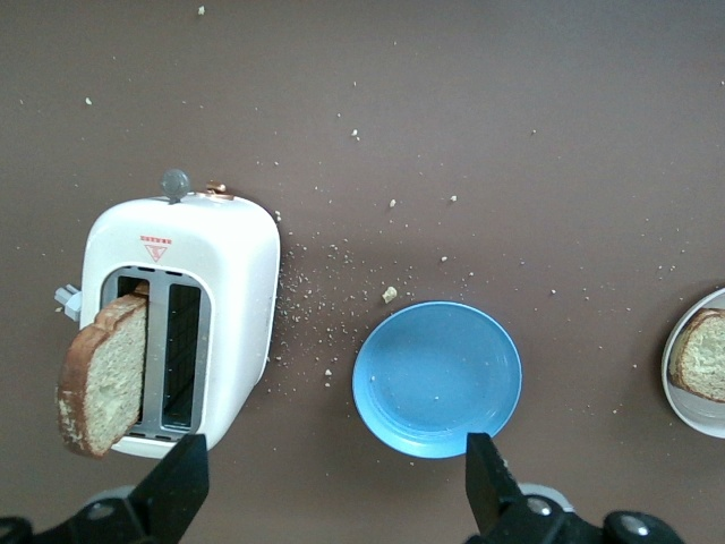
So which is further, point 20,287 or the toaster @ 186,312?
point 20,287
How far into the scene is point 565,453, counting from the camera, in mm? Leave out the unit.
558
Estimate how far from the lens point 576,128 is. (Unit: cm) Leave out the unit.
47.6
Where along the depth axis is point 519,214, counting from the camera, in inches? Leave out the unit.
19.5
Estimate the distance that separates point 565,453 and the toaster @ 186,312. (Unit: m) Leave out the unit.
0.490
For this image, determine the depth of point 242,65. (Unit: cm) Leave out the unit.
45.9
